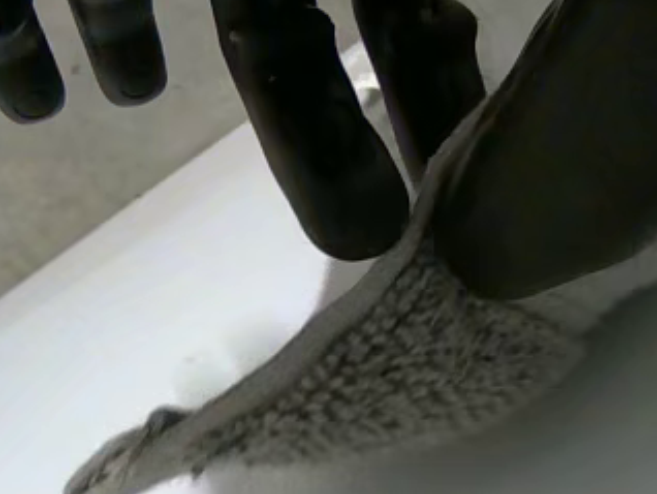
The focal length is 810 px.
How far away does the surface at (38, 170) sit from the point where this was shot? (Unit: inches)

Maybe 24.2 in.

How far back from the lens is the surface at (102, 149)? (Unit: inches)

It's roughly 24.6 in from the lens.

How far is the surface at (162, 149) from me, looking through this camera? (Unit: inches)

I'd estimate 25.1 in.

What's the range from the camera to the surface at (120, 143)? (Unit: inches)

I'd say 24.8 in.

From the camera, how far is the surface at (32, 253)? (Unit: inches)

Roughly 24.7 in from the viewpoint.

